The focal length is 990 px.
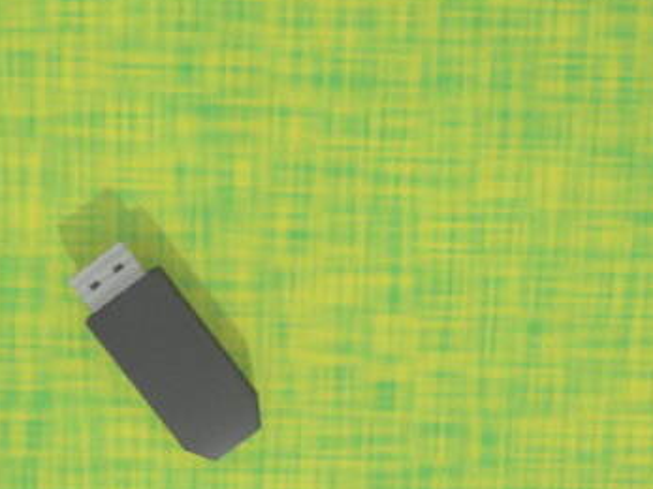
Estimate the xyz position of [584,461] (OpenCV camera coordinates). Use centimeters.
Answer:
(5.8, 4.9, 22.7)

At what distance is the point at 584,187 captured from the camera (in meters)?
0.220

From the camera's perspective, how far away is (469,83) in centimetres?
21.4

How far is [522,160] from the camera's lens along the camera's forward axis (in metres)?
0.217

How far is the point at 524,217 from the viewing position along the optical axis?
21.9cm

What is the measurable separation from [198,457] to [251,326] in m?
0.032

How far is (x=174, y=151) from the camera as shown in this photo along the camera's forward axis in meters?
0.210

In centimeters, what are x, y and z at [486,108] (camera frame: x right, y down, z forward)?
(3.4, -2.9, 21.5)

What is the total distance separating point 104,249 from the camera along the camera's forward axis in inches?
8.30

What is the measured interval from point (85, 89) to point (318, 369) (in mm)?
78

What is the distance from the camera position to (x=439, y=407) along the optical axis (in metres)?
0.222

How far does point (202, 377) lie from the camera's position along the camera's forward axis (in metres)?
0.209

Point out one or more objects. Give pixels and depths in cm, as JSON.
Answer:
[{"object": "plug", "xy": [168, 354], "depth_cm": 20.8}]
